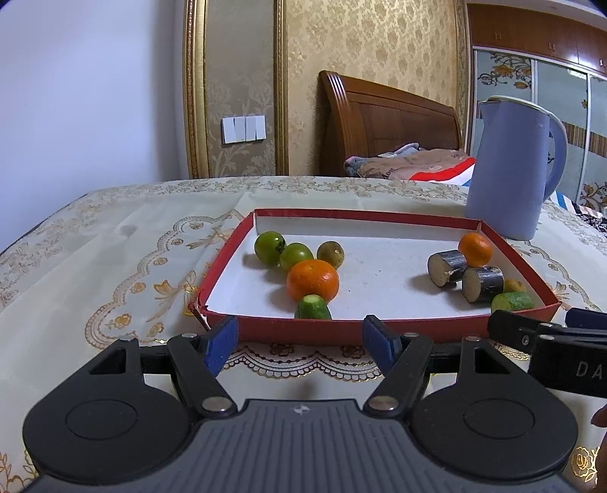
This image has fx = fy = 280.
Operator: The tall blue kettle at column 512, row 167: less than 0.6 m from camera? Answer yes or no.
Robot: yes
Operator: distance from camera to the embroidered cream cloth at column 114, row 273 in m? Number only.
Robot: 0.280
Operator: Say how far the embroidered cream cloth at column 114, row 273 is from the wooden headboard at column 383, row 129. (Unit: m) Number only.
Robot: 1.436
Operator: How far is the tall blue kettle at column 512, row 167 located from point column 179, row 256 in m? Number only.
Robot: 0.502
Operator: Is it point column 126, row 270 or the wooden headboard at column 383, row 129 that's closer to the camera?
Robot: point column 126, row 270
